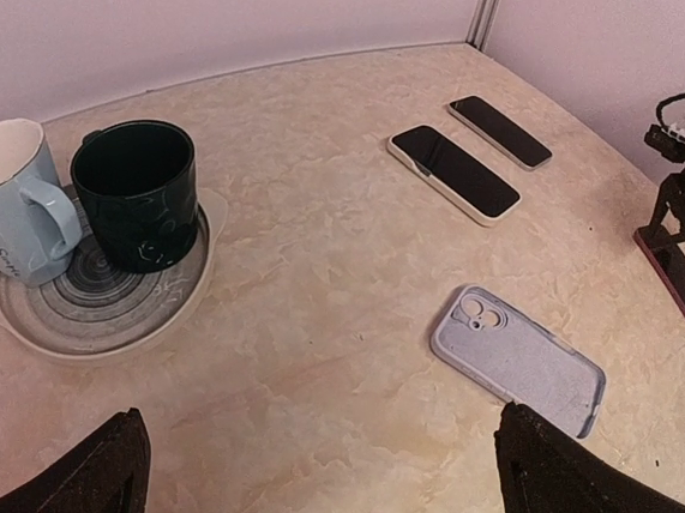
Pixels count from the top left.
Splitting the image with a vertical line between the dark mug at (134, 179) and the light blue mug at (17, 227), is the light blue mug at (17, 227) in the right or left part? left
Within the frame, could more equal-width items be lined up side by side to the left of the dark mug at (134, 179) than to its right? no
